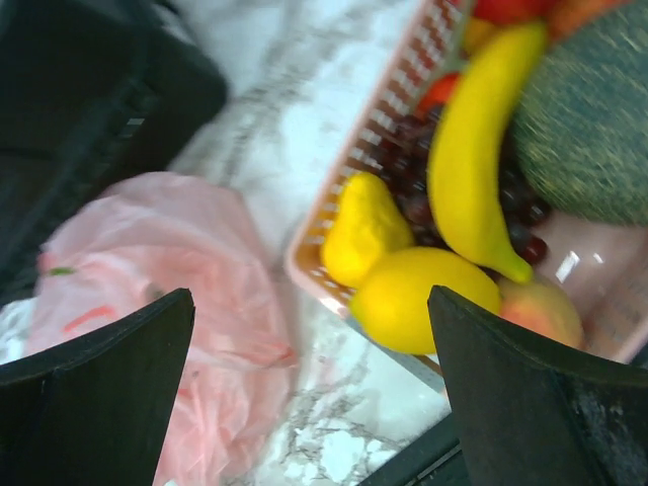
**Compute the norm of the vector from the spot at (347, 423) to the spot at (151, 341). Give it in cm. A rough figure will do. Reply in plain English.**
The distance from the spot at (347, 423) to the spot at (151, 341) is 31 cm.

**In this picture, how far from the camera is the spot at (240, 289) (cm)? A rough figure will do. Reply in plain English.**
The spot at (240, 289) appears at a camera distance of 35 cm.

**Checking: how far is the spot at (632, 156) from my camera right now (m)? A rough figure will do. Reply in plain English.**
The spot at (632, 156) appears at a camera distance of 0.18 m.

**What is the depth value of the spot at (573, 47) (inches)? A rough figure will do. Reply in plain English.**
From the viewpoint of this photo, the spot at (573, 47) is 8 in away.

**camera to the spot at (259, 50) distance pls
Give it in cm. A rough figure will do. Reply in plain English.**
From the viewpoint of this photo, the spot at (259, 50) is 40 cm away.

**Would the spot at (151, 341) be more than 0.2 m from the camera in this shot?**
No.

